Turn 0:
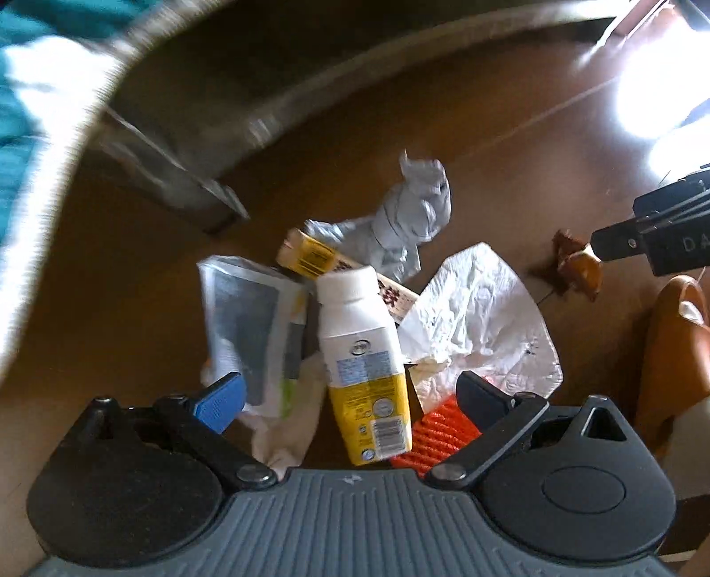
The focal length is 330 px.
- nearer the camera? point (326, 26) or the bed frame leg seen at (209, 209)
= point (326, 26)
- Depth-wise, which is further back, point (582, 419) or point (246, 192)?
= point (246, 192)
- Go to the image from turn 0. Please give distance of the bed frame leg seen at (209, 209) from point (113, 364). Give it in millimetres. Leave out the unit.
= 189
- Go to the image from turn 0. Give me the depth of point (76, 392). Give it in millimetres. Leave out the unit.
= 262
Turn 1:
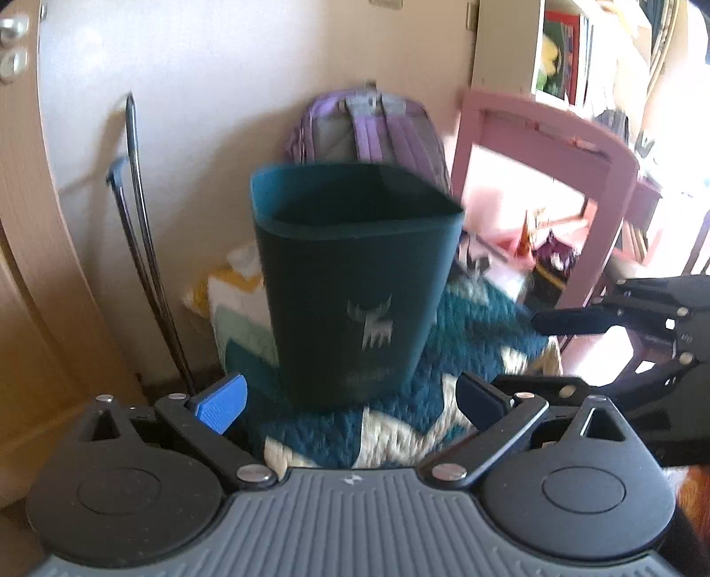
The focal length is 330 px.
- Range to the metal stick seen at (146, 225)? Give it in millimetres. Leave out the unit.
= 531
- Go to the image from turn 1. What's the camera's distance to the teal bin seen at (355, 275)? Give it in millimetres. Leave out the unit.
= 306
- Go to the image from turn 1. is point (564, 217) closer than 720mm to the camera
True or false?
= False
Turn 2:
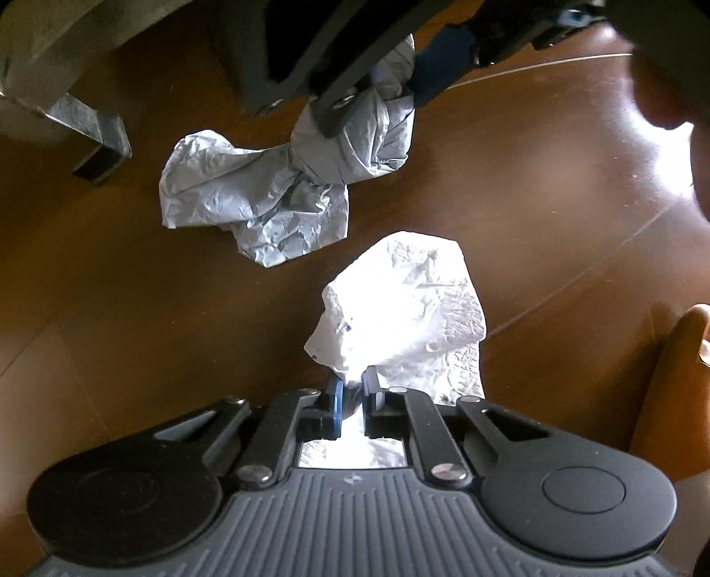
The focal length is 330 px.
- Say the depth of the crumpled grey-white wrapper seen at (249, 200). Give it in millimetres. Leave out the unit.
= 145
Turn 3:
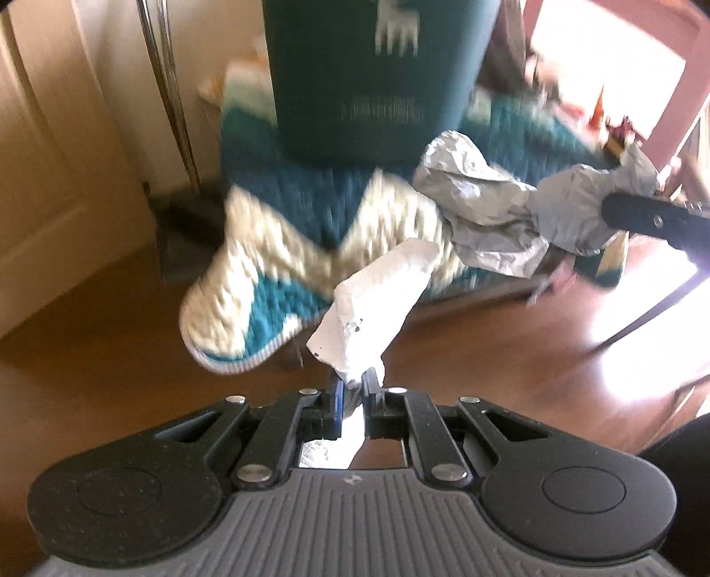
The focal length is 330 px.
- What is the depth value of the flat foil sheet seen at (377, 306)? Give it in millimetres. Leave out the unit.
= 149
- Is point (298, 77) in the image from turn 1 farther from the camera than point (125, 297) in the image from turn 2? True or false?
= True
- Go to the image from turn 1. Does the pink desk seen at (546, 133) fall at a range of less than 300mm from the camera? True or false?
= False
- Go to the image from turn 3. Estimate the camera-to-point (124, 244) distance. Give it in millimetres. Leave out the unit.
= 688
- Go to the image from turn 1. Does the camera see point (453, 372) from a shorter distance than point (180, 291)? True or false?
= True
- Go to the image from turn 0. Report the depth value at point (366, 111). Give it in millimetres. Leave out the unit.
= 268
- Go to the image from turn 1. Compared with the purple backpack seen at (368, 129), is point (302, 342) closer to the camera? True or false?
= True
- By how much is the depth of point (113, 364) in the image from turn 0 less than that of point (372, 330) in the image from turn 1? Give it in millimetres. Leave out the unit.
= 100
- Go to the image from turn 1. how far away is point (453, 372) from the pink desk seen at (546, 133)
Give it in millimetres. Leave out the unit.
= 564
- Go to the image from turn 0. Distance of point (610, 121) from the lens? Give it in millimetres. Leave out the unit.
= 266
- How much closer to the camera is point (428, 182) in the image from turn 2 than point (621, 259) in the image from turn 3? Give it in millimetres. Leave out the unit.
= 315
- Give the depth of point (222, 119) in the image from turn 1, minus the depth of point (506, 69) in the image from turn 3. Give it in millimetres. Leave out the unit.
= 117
